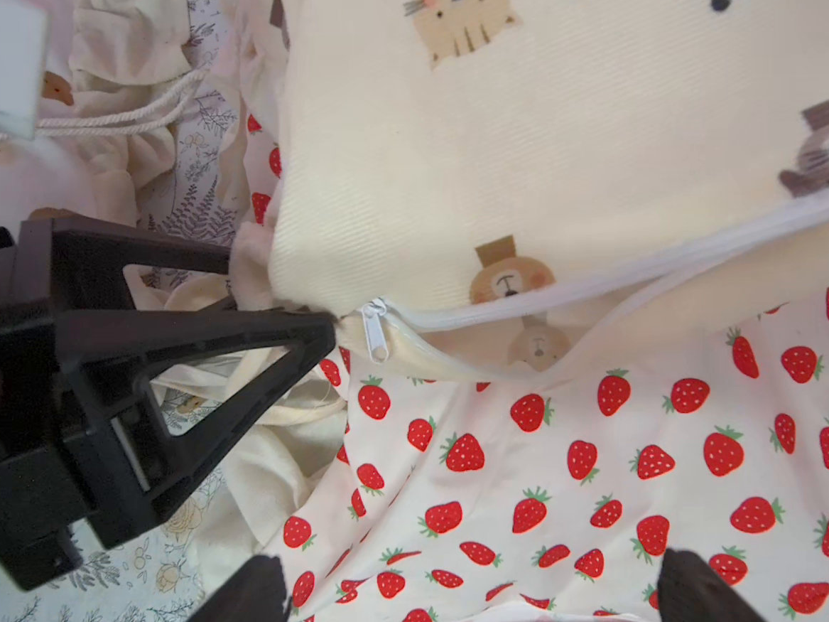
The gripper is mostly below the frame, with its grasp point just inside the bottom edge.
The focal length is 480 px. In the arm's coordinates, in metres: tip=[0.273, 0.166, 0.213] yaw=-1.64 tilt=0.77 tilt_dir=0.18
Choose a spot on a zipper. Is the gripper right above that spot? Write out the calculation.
Zipper: at (755, 228)
Where the gripper would land: (536, 519)
Error right in the image ≈ 0.072 m
Error up in the image ≈ 0.082 m
Image right, in the arm's axes = (cos(yaw), sin(yaw)) = (cos(-1.64), sin(-1.64)) = (-0.069, -0.998)
Image up, in the arm's axes = (-sin(yaw), cos(yaw)) = (0.998, -0.069)
Move = error right * image right + error up * image up = 0.072 * (-0.069, -0.998) + 0.082 * (0.998, -0.069) = (0.077, -0.078) m
New position = tip + move = (0.273, 0.166) + (0.077, -0.078) = (0.350, 0.088) m
Length of the move = sqrt(0.077^2 + (-0.078)^2) = 0.110 m
Lined up (within 0.02 m)? 0.110 >= 0.02, so no
